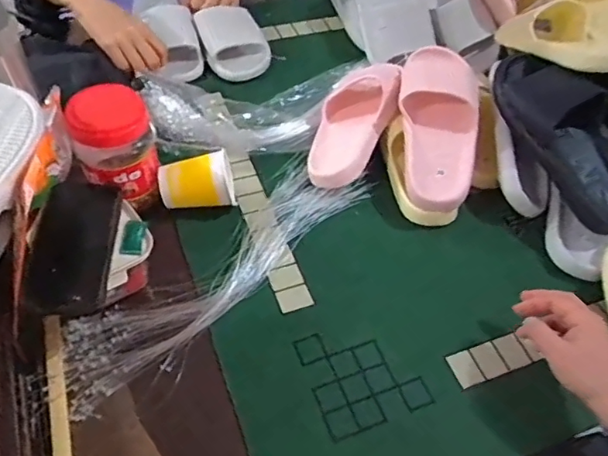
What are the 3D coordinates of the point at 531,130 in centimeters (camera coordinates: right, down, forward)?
(29.5, -12.6, 68.7)

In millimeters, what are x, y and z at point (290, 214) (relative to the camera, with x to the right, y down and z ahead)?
(-17, -17, 693)

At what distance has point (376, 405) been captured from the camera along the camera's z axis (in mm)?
551

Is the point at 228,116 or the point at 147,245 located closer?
the point at 147,245

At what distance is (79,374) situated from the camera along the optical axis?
556 mm

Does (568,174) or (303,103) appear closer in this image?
(568,174)

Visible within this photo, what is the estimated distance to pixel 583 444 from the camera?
0.47 meters

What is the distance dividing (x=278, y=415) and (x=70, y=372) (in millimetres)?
217

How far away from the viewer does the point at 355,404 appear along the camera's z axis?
547mm

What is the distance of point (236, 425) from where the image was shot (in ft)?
1.75

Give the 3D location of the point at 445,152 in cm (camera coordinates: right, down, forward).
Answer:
(18.7, -9.9, 70.4)

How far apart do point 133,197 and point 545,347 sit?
0.50 metres

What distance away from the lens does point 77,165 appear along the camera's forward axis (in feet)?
2.12

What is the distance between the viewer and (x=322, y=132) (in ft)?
2.52

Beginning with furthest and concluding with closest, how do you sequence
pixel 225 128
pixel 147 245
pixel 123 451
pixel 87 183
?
1. pixel 225 128
2. pixel 87 183
3. pixel 147 245
4. pixel 123 451

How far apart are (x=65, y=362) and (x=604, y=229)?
0.65 m

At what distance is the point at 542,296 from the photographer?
556 mm

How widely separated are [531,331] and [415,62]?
0.42 m

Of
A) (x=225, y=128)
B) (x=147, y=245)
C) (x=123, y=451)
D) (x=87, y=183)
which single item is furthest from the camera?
(x=225, y=128)

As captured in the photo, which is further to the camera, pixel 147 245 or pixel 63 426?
pixel 147 245

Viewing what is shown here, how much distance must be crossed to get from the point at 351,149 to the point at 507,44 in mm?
311

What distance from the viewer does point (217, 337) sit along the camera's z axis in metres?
0.58

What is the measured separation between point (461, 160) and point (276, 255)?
0.883 feet
